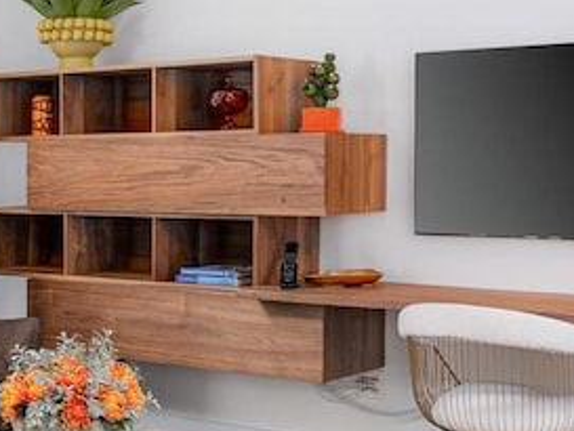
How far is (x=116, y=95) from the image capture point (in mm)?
5569

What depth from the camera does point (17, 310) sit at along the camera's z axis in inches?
239

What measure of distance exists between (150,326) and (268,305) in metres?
0.58

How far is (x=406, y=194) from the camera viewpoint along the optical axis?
4.84 metres

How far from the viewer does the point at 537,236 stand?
448cm

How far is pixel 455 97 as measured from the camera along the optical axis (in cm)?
464

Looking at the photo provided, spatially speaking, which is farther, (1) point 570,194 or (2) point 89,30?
(2) point 89,30

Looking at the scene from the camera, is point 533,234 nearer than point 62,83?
Yes

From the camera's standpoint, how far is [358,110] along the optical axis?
4961 mm

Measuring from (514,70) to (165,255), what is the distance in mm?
1577

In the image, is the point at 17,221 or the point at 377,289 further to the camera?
the point at 17,221

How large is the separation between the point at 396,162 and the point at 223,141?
2.22ft

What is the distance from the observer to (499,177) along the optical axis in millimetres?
4564

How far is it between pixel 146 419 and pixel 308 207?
1556mm

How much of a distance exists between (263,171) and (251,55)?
21.1 inches

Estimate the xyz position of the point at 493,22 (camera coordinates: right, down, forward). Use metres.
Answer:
(0.76, -0.71, 4.63)

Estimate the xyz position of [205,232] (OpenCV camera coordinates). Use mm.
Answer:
(-352, 72, 5300)

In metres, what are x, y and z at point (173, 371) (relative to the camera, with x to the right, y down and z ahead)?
(-0.51, 0.70, 5.53)

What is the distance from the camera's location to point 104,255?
5.45m

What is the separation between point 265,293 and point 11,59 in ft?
7.03

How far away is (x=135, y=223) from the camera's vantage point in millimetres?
5545
